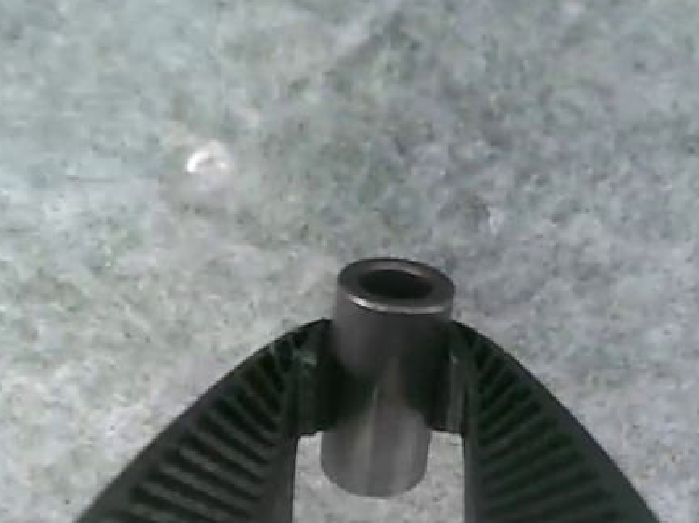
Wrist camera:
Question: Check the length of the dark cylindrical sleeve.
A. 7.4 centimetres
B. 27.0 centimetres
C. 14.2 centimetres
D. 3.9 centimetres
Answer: D. 3.9 centimetres

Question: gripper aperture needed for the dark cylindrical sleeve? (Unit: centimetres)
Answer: 1.8 centimetres

